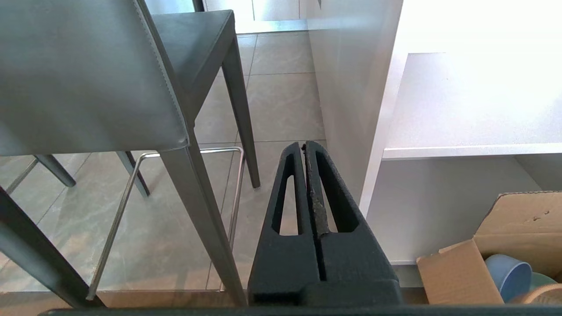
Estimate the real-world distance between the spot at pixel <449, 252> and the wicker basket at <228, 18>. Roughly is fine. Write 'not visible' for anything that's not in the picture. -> not visible
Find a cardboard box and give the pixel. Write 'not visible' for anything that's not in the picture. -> <491, 250>
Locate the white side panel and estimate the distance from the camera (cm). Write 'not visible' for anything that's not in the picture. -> <351, 87>, 49 cm
